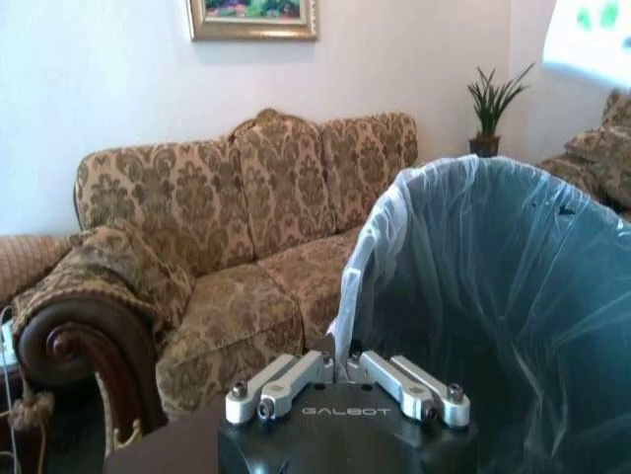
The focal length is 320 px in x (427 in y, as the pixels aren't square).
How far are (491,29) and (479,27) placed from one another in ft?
0.599

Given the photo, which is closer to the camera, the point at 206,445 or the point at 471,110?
the point at 206,445

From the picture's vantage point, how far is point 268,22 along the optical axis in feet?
6.663

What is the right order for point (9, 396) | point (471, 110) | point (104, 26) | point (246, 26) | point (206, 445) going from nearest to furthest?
point (206, 445) → point (9, 396) → point (104, 26) → point (246, 26) → point (471, 110)

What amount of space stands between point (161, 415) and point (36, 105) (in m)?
1.337

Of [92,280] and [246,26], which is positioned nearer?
[92,280]

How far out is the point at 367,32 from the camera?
93.88 inches

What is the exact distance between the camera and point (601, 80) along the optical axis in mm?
2591

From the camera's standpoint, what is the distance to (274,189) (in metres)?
1.843

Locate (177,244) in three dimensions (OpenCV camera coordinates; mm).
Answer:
(-699, 20, 1587)

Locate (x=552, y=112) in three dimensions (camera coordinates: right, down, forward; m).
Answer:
(2.181, -0.884, 2.948)

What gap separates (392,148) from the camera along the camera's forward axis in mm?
2197

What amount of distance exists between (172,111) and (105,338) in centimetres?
116.2

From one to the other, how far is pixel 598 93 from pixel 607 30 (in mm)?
354

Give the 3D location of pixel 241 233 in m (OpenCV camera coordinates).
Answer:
(-0.422, -0.023, 1.742)

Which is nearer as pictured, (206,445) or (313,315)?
(206,445)

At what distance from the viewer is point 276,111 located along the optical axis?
2129mm

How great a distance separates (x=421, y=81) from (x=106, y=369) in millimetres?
2629

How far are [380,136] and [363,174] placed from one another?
0.247 m

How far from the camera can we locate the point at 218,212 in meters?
1.687

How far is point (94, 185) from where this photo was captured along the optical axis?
56.87 inches

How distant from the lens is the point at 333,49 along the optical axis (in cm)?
227.7

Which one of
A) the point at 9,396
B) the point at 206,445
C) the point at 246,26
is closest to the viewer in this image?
the point at 206,445
